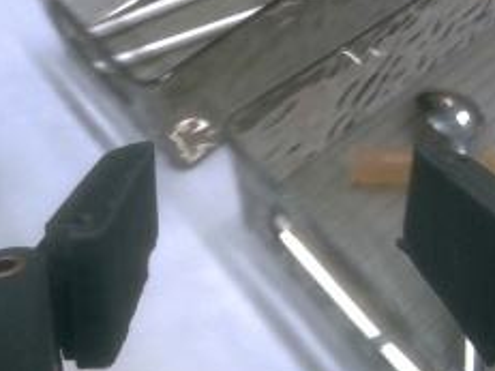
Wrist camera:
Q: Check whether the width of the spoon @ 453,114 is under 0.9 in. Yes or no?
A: no
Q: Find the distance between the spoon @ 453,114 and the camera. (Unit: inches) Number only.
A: 10.4
